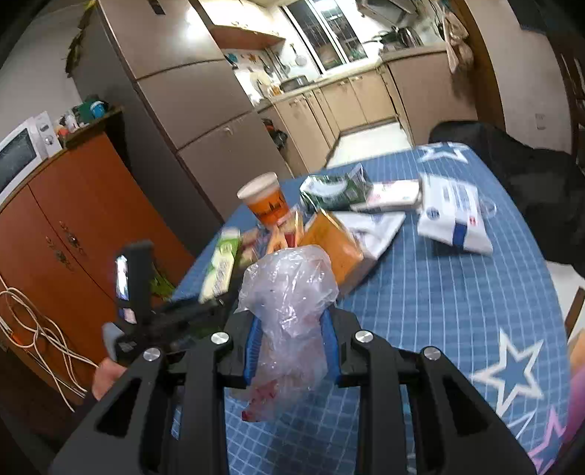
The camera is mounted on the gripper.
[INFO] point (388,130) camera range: 220.2 cm
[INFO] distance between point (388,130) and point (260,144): 184.3 cm
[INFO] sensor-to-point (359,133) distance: 254.6 cm
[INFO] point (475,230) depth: 17.1 cm
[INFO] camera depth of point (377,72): 199.6 cm
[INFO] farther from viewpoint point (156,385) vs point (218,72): point (218,72)
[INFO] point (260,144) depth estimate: 106.4 cm
